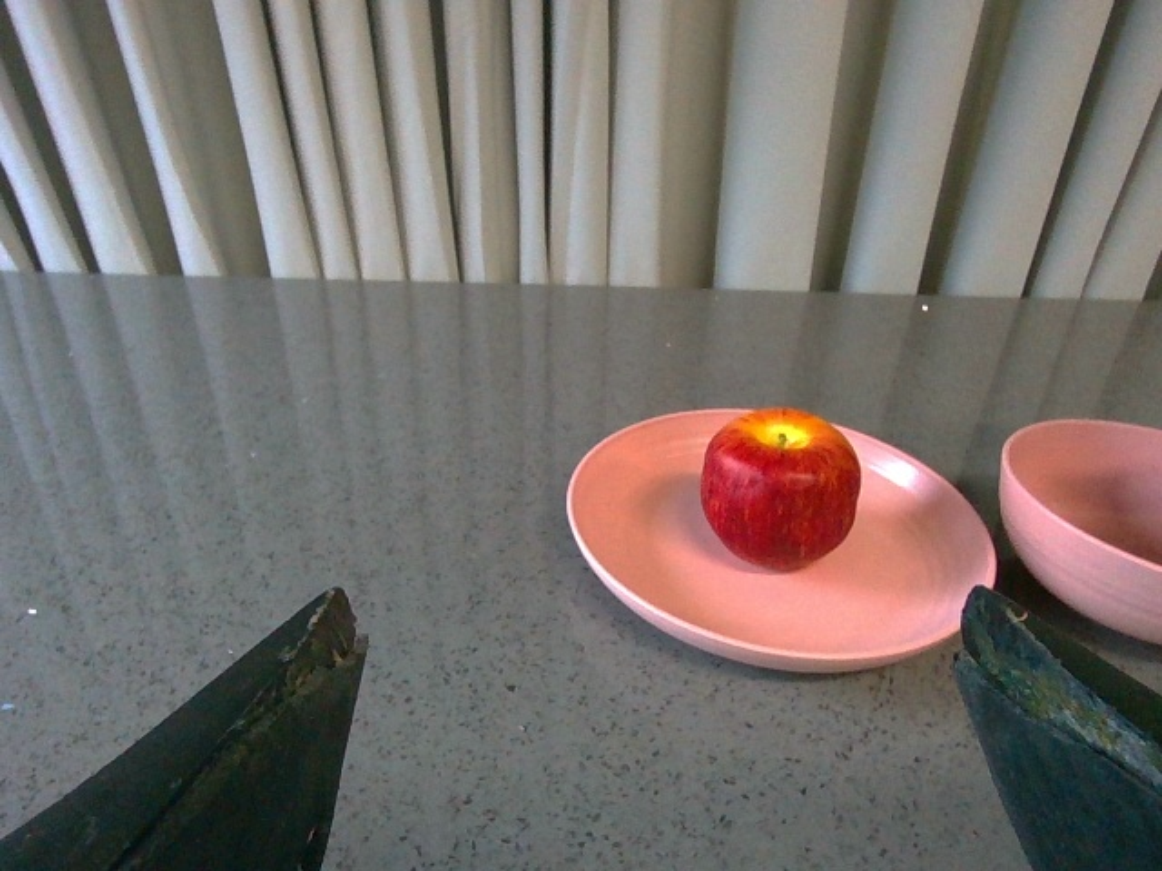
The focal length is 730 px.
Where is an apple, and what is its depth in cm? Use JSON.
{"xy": [781, 470], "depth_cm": 30.1}
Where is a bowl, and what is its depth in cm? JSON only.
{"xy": [1079, 479], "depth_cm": 36.9}
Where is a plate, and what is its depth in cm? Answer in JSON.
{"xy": [881, 599], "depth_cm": 31.8}
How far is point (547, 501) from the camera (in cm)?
39.0
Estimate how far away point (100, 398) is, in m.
0.494
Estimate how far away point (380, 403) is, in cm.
49.4
